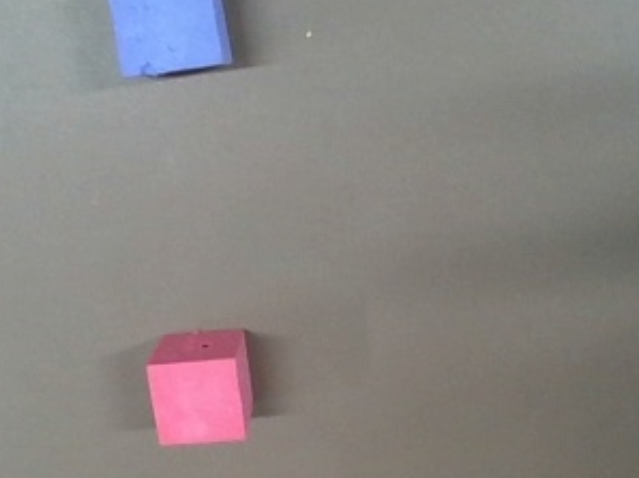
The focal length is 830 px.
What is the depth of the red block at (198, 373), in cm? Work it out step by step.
Actual span ≈ 7.8 cm
Edge pixels: (196, 333), (204, 444)
Span in the image = √((204 − 196)² + (444 − 333)²) = 111 px
Depth = focal length × actual span ÷ span in the image = 830 × 7.8 ÷ 111 = 58.3 cm
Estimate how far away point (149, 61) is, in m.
0.49
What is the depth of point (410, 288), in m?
0.58
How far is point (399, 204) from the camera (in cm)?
56.8
